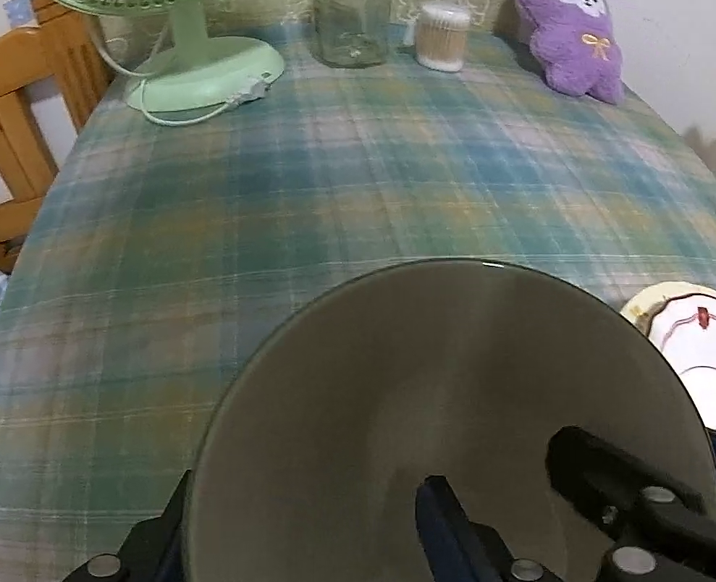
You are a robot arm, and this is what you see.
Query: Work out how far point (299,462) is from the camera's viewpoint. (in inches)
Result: Approximately 3.9 in
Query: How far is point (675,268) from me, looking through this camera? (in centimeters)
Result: Approximately 28.2 cm
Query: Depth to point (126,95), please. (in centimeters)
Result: Approximately 38.9 cm
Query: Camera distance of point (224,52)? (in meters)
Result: Approximately 0.419 m
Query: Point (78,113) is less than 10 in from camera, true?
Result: No
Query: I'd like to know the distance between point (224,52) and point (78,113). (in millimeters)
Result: Approximately 238 mm
